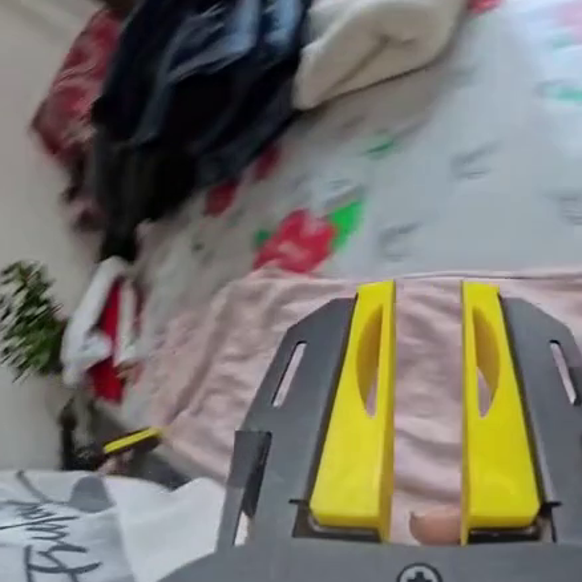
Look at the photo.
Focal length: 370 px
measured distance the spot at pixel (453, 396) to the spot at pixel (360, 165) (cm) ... 33.9
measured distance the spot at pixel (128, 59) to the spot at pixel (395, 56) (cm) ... 40.7
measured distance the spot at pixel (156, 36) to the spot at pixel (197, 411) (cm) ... 61.0
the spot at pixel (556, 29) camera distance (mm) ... 301
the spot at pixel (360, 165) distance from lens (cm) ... 49.7
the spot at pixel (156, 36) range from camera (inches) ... 18.4
